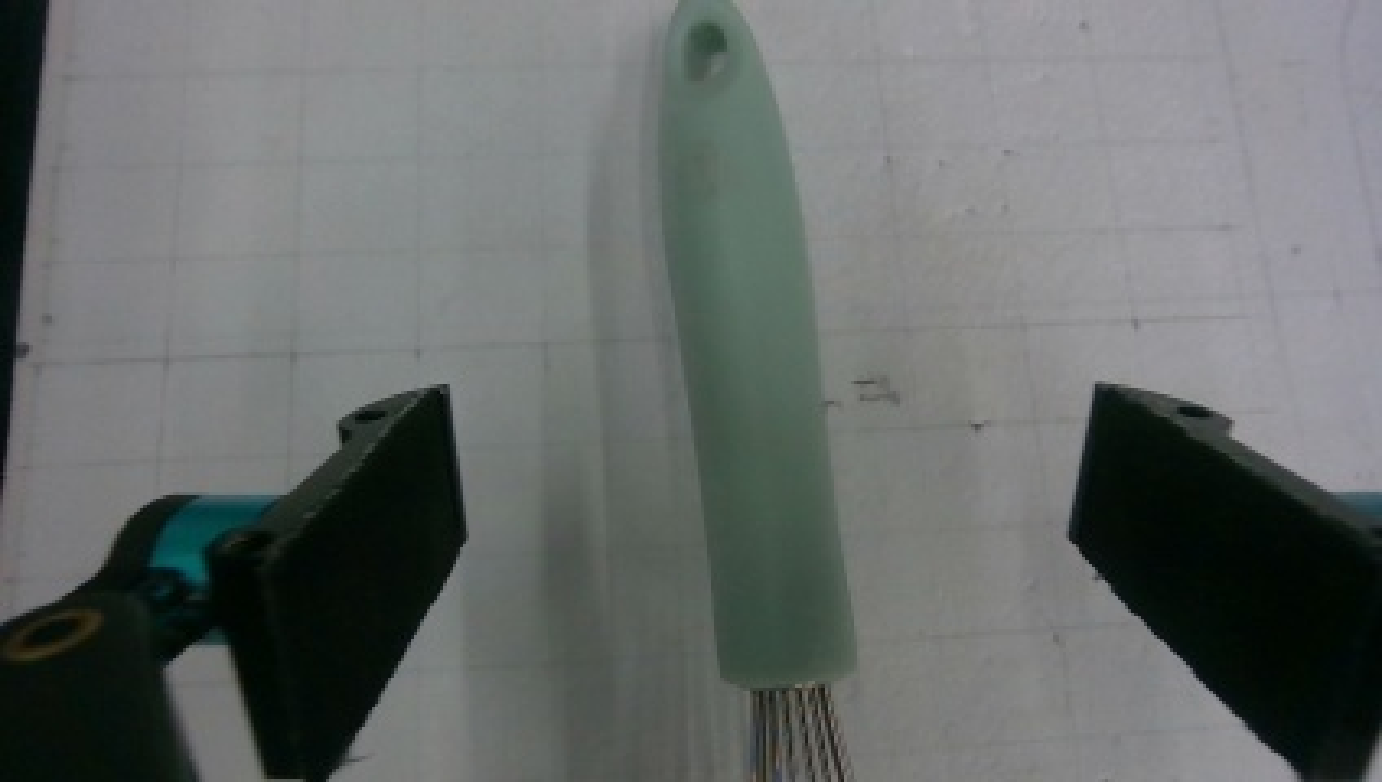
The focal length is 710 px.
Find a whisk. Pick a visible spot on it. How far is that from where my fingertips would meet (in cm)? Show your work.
Where the fingertips would meet: pixel (746, 431), depth: about 11.2 cm
Whisk: pixel (731, 210), depth: about 12.2 cm
Forward = object depth - fingertip depth = 12.2 - 11.2 = 1.0 cm
Right of the fingertips: about -0.2 cm
Down from the fingertips: about -3.7 cm
Distance = sqrt(forward^2 + right^2 + down^2) = sqrt(1.0^2 + (-0.2)^2 + (-3.7)^2) = 3.8 cm
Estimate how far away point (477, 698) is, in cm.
12.7
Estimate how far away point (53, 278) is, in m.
0.136
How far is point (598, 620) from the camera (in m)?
0.130
